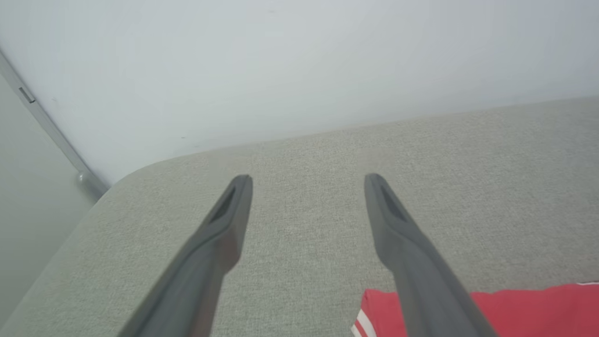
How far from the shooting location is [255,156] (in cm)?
43.7

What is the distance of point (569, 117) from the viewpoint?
35.9 centimetres

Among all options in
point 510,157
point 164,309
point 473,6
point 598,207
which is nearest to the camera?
point 164,309

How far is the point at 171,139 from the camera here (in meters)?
0.71

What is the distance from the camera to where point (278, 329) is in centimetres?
22.0

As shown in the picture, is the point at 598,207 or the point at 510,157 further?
the point at 510,157

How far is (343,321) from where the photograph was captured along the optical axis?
21.5 centimetres

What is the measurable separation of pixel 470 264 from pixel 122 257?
34.7 cm

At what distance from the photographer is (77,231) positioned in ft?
1.30

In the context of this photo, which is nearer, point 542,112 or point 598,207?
point 598,207

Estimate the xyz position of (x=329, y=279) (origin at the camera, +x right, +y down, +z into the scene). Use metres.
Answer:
(0.026, 0.095, 0.243)

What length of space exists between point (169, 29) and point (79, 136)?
38.0 centimetres

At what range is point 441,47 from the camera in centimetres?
53.8

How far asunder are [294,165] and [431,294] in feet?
1.08

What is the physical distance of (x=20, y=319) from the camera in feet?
0.97

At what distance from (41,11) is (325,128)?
594 millimetres

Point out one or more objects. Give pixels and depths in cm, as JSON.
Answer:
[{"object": "garment", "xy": [576, 322], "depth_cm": 17.0}]

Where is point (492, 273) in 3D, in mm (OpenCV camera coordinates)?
(154, 84, 214)
